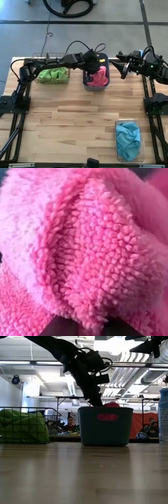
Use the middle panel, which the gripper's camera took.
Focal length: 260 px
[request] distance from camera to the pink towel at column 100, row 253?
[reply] ~8.6 cm.
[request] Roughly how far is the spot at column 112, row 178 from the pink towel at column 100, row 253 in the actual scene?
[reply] ~2.8 cm.
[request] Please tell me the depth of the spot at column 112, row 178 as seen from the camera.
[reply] ~9.6 cm.
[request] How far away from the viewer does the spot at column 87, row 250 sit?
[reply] ~8.7 cm.
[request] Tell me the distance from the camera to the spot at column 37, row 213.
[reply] ~9.0 cm.
